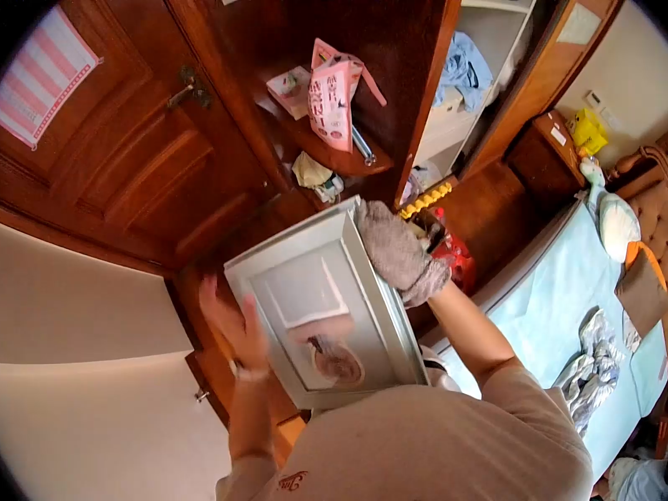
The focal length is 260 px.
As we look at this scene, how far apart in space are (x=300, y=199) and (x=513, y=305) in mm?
1372

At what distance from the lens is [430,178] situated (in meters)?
1.390

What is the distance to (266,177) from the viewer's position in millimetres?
1315

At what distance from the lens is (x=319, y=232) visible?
1.136ft

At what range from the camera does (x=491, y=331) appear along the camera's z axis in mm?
285

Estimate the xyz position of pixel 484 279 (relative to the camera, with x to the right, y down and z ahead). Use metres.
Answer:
(0.749, 0.133, 1.110)

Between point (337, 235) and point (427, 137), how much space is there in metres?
0.749

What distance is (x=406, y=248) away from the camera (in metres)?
0.286

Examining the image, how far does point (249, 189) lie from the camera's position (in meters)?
1.342

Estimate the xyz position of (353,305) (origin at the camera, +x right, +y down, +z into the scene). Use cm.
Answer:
(2.8, 7.7, 35.2)

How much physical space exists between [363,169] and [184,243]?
122.4 cm

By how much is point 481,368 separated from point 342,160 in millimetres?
657

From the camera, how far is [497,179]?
1.570 meters

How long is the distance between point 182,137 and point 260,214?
2.890ft

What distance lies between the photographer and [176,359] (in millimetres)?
1144

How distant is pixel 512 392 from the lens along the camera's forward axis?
206 millimetres

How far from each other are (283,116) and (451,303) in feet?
2.715

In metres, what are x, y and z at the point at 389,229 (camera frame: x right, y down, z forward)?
(0.064, -0.025, 0.290)
